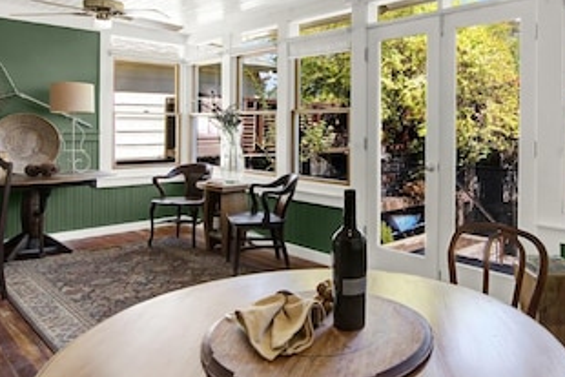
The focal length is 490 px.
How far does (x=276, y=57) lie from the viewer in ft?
17.7

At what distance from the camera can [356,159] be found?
446 centimetres

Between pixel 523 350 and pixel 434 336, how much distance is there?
0.71ft

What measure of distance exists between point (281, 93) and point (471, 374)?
4.49 m

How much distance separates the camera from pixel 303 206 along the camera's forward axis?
5200 millimetres

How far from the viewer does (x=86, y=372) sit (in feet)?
3.96

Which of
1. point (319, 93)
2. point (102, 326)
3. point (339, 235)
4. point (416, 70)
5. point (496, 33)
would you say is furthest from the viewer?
point (319, 93)

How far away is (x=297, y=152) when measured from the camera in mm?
5304

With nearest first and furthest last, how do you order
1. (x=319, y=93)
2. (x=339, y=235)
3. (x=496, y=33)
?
(x=339, y=235), (x=496, y=33), (x=319, y=93)

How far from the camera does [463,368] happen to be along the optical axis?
109 cm

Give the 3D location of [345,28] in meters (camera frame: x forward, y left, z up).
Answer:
(4.47, -0.61, 1.53)

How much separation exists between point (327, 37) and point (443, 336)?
390 centimetres

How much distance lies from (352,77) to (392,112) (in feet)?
1.77

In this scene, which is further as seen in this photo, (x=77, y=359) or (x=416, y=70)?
(x=416, y=70)

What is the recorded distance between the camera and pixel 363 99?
4.32m

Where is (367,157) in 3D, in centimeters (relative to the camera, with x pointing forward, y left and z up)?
(435, -78, 29)

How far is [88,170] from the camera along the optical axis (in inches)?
242

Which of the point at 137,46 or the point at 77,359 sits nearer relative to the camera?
the point at 77,359

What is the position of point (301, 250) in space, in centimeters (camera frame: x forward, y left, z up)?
(527, -24, -62)

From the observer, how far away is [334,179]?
493cm

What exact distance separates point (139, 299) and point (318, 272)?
2430 mm

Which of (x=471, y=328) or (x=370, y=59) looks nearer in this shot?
(x=471, y=328)

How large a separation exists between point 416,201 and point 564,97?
1536mm
